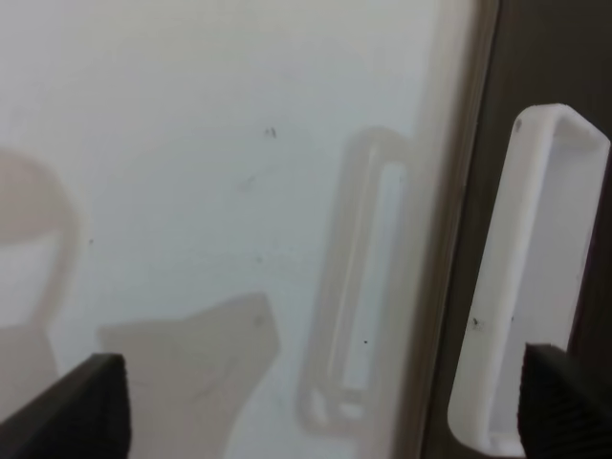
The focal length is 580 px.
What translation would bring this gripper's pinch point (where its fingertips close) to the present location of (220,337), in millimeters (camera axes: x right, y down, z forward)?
(-29, 3, 59)

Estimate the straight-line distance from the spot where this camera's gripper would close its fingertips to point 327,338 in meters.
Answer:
0.081

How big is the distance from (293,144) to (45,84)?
0.244ft

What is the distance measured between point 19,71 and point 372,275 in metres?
0.128

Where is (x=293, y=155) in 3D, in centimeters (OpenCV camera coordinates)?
(-0.5, -2.5, 19.0)

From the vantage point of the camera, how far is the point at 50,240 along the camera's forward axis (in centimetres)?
15.0

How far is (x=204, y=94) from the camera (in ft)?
0.563

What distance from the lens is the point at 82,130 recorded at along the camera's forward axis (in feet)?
0.504

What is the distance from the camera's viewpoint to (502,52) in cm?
23.6

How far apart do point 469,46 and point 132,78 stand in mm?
139

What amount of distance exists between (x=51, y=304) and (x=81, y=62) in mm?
63

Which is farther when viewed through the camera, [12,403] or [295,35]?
[295,35]

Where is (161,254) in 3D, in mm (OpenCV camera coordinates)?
(-42, 7, 167)

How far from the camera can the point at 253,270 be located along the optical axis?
0.184m

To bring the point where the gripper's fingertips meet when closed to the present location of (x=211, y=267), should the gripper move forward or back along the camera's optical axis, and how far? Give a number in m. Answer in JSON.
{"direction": "forward", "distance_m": 0.056}

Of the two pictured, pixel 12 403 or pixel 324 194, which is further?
pixel 324 194

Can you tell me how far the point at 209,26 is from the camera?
0.563 ft

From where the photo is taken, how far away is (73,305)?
0.506 ft

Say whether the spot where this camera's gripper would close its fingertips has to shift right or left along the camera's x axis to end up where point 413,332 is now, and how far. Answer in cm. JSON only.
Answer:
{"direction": "right", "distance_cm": 3.8}

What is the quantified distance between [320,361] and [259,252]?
0.148ft

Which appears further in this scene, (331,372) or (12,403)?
(331,372)

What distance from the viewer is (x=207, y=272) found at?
17.5 centimetres

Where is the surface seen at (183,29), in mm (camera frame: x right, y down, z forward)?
(-36, -57, 167)

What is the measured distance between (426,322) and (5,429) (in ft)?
0.545

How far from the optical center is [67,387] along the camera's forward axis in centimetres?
10.0
